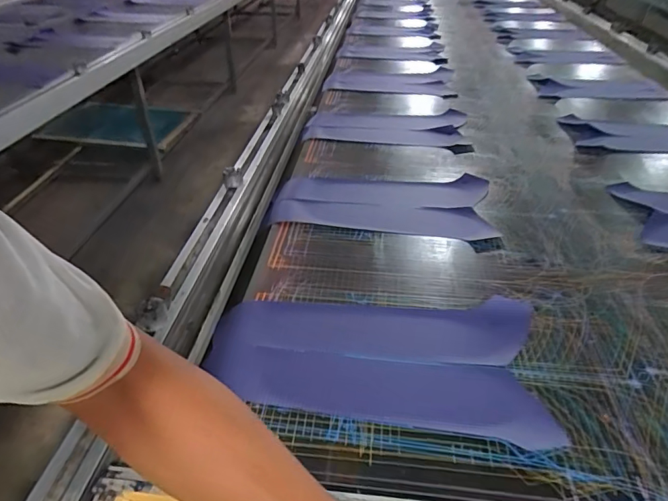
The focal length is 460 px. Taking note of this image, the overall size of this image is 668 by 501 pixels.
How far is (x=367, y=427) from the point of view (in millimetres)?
537

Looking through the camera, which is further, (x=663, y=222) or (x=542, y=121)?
(x=542, y=121)

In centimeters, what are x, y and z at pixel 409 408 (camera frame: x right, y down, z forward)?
(9.2, 19.3, 56.1)

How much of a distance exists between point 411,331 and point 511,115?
985 mm

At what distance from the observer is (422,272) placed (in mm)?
768

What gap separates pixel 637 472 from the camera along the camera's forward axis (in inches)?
19.49

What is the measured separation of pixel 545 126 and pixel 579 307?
31.93 inches

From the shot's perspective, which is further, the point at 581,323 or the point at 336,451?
the point at 581,323

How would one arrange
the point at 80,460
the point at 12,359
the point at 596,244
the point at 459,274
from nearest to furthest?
the point at 12,359
the point at 80,460
the point at 459,274
the point at 596,244

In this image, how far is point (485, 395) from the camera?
57.1 centimetres

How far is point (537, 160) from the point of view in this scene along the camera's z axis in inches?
44.01

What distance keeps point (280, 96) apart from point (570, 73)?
136.3cm

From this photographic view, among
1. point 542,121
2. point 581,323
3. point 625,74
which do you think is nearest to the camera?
point 581,323

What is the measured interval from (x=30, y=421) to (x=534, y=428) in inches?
57.85

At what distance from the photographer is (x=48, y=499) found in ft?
1.532

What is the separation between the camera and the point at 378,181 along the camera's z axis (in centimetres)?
103.7

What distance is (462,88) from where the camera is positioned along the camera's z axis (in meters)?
1.607

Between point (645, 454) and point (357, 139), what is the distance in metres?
0.954

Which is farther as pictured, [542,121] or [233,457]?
[542,121]

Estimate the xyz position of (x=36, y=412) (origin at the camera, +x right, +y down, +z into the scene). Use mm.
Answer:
(-905, 492, 1394)

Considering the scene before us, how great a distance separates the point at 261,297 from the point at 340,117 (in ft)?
2.795

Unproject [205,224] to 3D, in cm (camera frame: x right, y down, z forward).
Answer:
(-24.2, -4.9, 86.1)

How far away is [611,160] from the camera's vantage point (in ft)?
3.696
